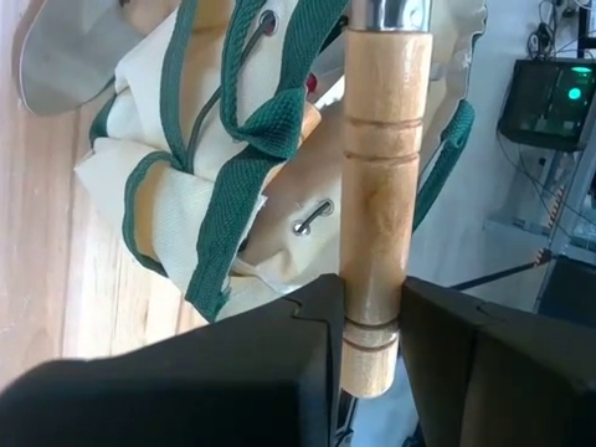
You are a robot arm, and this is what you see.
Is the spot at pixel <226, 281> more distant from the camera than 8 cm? Yes.
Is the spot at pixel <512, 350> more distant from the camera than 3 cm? Yes.
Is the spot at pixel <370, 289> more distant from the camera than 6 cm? Yes.
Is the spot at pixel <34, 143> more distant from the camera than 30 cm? No.
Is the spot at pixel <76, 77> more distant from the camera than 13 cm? Yes.
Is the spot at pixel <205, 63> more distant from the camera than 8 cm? Yes.
